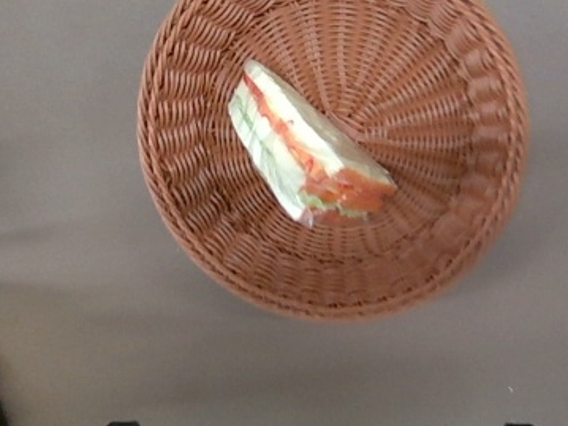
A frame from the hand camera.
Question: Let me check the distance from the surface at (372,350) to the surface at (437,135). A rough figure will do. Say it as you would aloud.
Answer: twenty-one centimetres

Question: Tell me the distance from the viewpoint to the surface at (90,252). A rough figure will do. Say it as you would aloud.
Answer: fifty-eight centimetres

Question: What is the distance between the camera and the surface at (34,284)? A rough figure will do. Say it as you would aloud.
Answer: sixty centimetres

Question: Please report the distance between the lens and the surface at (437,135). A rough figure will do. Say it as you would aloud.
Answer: forty-nine centimetres

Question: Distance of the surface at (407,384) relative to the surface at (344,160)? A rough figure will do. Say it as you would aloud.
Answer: twenty-seven centimetres

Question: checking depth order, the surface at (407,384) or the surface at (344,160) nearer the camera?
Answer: the surface at (344,160)

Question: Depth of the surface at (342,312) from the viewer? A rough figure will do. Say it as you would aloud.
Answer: forty-nine centimetres

